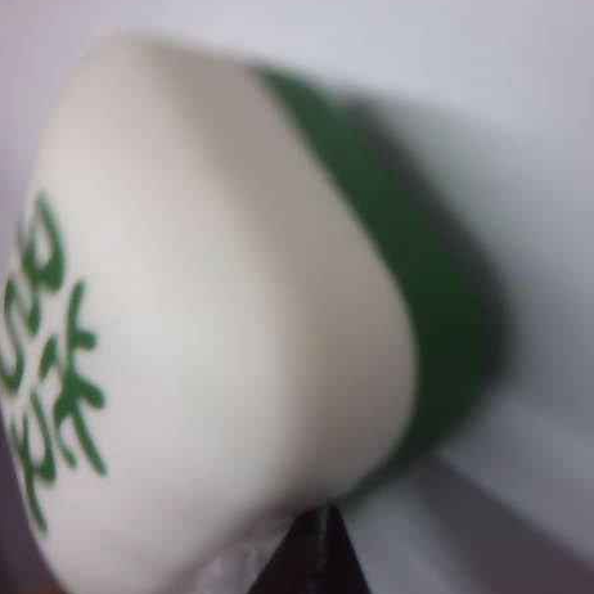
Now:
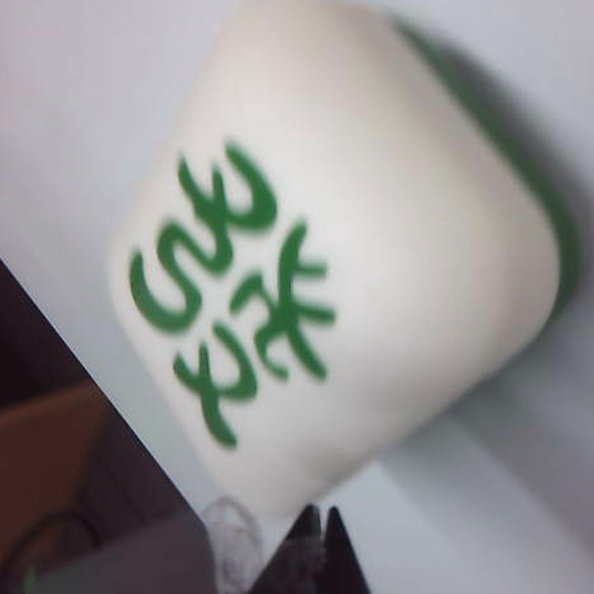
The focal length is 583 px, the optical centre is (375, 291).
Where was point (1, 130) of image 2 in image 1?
out of view
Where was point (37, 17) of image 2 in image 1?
out of view
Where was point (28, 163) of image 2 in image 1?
out of view
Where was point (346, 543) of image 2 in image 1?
on the gripper
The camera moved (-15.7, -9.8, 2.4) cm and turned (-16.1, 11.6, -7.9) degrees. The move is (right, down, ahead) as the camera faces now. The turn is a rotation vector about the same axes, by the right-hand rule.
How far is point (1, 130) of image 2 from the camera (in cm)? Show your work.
Match in image 1: out of view, so can't triangulate
Depth by eye ≈ 27.8 cm
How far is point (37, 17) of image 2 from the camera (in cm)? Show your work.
Match in image 1: out of view, so can't triangulate
Depth by eye ≈ 24.5 cm
